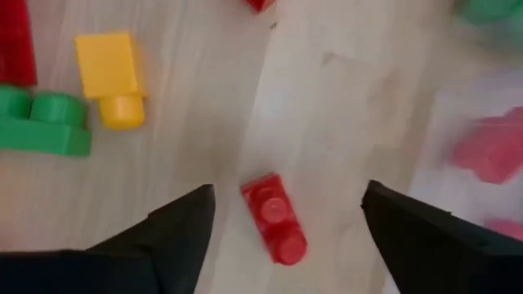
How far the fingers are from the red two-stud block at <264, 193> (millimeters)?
81 mm
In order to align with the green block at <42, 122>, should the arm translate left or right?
left
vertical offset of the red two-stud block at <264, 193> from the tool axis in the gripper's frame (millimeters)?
down: 41 mm
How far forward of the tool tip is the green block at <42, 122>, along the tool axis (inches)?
2.1 in
